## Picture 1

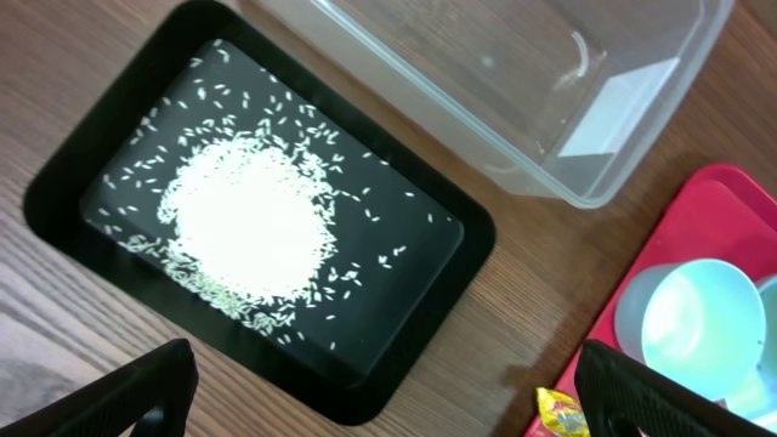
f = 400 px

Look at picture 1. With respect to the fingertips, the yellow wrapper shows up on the right side of the frame.
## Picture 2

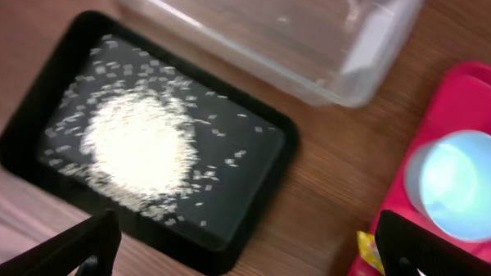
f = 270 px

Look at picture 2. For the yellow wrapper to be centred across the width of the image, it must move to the left.
